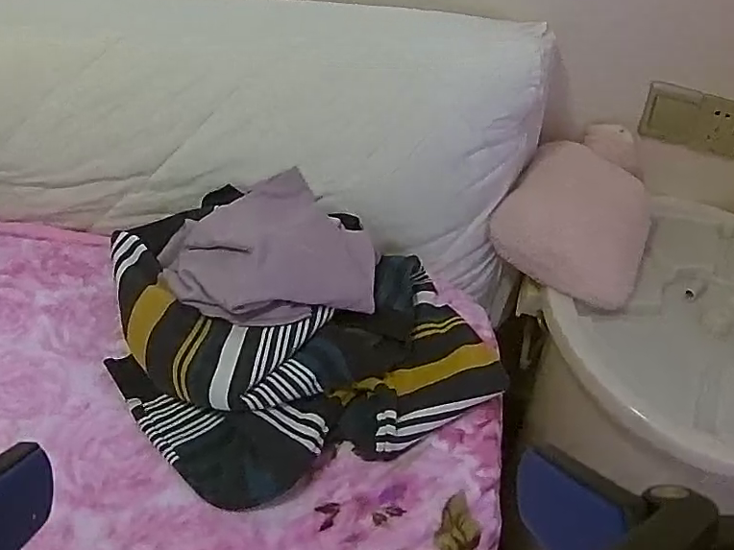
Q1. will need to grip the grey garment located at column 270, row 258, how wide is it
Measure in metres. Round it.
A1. 0.22

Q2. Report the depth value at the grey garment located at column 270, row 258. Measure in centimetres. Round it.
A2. 69

